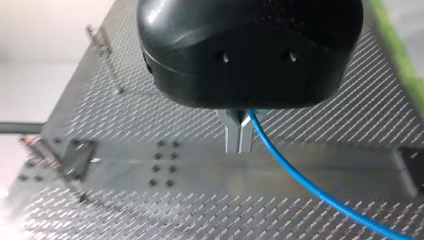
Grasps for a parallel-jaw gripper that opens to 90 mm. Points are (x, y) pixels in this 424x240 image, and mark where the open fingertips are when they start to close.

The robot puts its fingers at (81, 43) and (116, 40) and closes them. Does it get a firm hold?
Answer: Yes

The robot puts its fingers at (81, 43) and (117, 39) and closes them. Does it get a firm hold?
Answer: Yes

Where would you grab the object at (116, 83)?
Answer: [[82, 44], [115, 39]]

